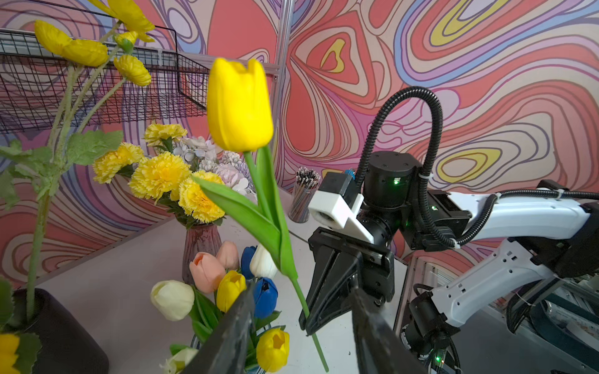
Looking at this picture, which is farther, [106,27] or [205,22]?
[205,22]

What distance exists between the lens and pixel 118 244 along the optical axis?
1.925ft

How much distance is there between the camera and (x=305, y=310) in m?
0.199

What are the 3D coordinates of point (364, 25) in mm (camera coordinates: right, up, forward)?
(193, 448, 631)

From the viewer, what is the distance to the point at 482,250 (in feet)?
2.161

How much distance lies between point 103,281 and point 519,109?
1074 millimetres

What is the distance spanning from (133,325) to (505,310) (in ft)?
3.367

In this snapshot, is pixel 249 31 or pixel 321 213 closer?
pixel 321 213

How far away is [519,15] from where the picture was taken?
1.518 ft

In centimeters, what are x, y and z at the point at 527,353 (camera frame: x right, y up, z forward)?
(61.7, -43.4, 56.8)

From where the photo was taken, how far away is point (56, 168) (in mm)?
252

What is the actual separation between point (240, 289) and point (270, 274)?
0.137ft

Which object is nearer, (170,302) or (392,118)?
(170,302)

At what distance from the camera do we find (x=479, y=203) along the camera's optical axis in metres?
0.315

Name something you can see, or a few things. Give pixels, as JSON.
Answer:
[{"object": "vase", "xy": [201, 246]}]

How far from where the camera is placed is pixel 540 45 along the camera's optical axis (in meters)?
0.461

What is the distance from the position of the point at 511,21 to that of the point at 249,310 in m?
0.742

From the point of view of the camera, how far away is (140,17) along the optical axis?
24.8cm
